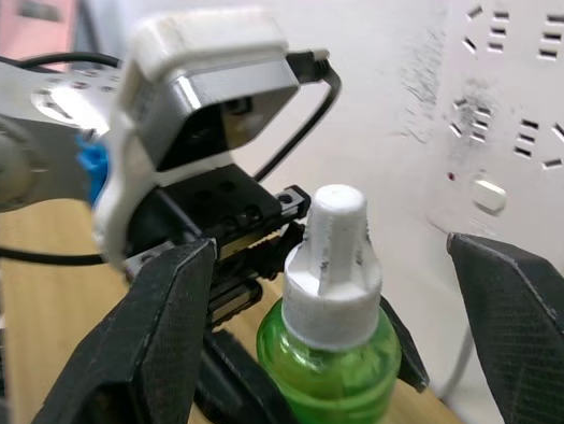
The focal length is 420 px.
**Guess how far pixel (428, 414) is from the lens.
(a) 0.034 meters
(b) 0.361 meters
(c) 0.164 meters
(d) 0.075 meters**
b

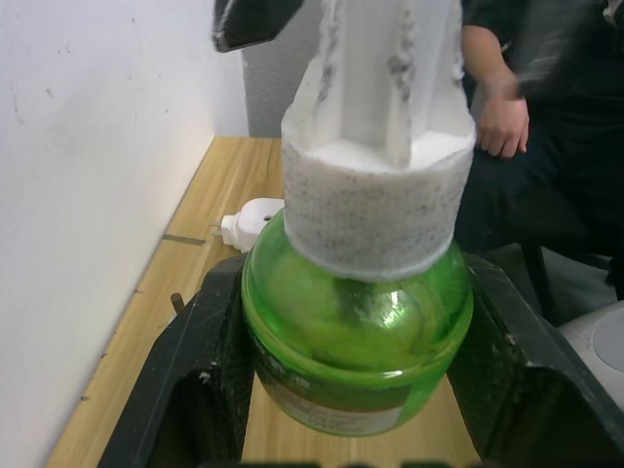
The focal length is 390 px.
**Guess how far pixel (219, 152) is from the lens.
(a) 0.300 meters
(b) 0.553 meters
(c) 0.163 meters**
b

